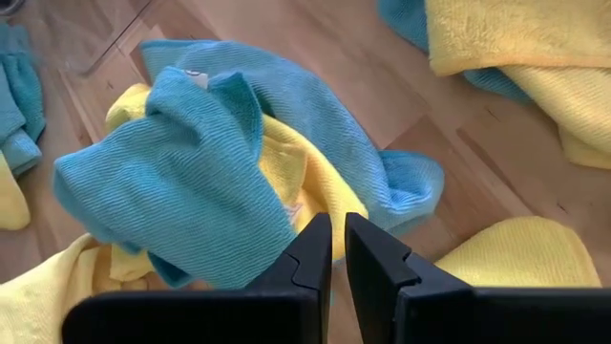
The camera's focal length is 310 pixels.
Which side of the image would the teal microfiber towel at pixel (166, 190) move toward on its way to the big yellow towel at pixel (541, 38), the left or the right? Right
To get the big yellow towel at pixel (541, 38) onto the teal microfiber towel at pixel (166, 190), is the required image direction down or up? Down
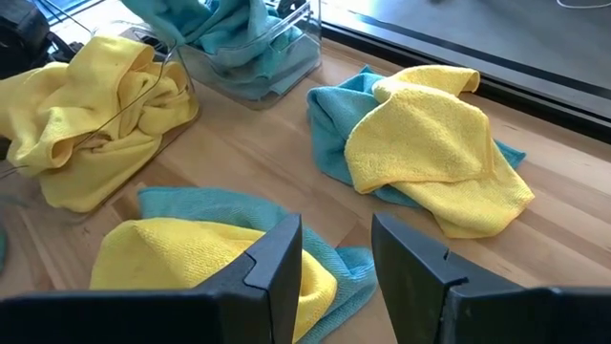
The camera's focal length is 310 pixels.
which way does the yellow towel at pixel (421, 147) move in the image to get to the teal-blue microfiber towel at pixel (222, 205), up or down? Down
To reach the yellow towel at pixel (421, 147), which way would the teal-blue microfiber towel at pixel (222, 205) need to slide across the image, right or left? Right
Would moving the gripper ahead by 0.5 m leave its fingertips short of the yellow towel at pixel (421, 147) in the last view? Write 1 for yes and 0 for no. 0
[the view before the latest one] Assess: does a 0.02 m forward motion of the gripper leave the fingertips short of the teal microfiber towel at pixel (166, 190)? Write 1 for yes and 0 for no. 1
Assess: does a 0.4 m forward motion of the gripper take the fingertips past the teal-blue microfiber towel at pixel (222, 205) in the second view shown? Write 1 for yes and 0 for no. 1
